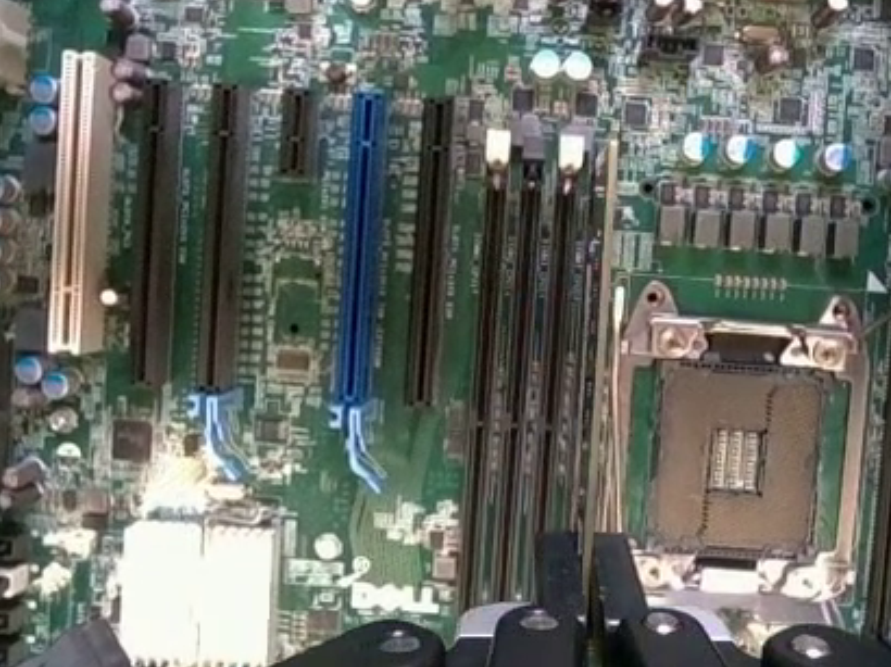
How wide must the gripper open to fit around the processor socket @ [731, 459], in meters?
I'd put it at 0.048 m.
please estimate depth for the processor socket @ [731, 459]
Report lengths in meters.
The processor socket @ [731, 459] sits about 0.257 m away.
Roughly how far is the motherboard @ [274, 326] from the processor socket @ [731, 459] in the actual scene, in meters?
approx 0.142 m
